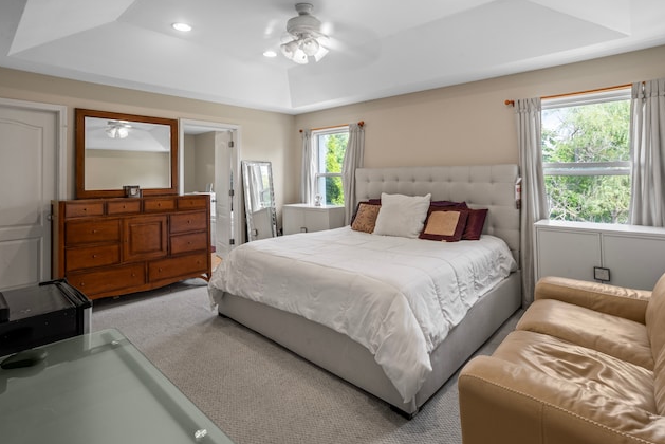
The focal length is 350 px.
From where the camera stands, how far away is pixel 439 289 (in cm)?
219

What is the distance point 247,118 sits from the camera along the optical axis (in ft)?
17.2

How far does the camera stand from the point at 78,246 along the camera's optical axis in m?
3.39

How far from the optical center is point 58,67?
10.7ft

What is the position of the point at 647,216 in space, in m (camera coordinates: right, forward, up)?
(2.63, 2.95, 0.05)

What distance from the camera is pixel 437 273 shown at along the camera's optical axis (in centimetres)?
227

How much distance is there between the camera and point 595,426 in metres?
1.01

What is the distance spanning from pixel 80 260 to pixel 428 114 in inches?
160

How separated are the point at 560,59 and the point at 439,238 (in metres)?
1.94

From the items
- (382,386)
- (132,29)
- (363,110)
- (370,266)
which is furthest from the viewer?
(363,110)

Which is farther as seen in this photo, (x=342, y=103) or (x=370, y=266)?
(x=342, y=103)

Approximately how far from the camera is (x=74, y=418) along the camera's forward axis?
3.99 ft

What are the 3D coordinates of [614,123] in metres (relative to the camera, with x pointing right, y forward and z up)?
(2.57, 3.21, 0.90)

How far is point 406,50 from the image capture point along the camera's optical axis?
360 cm

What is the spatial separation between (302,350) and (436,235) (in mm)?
1686

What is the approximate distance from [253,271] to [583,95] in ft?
11.1

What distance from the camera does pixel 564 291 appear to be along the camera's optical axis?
7.37 feet

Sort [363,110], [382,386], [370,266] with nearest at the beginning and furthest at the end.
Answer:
[382,386] → [370,266] → [363,110]

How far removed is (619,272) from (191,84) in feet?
15.1

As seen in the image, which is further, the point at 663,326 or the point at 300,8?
the point at 300,8

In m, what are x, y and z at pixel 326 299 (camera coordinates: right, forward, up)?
(-0.04, 2.26, -0.50)

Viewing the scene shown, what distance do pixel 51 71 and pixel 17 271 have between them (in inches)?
78.1

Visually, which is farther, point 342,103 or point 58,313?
point 342,103
